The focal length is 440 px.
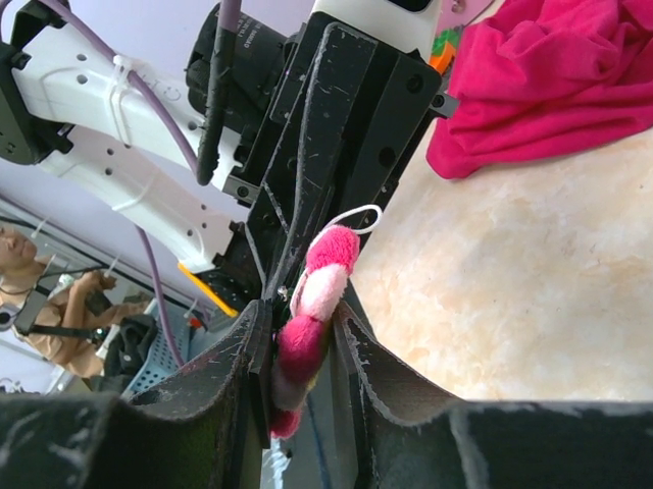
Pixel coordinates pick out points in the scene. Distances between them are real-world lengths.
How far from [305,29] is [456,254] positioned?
0.892 ft

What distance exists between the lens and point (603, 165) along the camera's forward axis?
322 mm

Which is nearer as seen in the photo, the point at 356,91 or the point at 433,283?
the point at 356,91

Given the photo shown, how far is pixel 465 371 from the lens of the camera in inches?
12.81

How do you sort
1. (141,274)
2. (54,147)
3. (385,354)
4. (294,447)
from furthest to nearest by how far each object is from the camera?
1. (141,274)
2. (294,447)
3. (54,147)
4. (385,354)

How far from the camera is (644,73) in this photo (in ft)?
1.019

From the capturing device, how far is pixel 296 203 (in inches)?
6.58

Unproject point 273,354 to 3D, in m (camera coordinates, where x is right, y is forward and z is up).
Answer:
(-0.011, 0.094, -0.023)

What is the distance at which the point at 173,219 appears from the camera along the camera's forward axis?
46.0 centimetres

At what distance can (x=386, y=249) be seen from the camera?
0.506 metres

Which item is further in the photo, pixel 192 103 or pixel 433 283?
pixel 433 283

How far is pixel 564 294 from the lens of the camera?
11.50 inches

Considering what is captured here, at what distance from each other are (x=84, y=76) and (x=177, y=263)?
55.9 centimetres

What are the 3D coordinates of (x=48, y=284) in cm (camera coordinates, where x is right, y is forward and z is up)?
(-52.9, 81.9, -7.7)

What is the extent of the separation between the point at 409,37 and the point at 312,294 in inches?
5.31

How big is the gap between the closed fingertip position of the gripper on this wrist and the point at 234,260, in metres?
0.368

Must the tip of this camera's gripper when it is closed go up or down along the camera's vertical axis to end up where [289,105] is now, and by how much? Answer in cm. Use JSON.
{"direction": "up", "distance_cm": 8.3}

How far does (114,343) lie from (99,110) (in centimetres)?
65.6

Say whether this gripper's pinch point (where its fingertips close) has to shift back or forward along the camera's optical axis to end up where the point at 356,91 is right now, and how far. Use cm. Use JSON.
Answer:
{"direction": "forward", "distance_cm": 3.1}

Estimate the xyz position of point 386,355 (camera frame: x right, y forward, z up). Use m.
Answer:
(0.013, 0.096, -0.024)

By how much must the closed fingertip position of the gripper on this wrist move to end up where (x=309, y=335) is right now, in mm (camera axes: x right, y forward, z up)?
(4, -34, -2)

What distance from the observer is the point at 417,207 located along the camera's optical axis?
19.53 inches

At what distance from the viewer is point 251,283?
1.680 ft

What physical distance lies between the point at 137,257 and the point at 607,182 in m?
0.777

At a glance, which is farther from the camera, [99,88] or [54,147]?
[54,147]

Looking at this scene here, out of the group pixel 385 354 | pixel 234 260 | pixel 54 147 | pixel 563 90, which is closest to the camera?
pixel 385 354

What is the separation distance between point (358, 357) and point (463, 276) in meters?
0.307
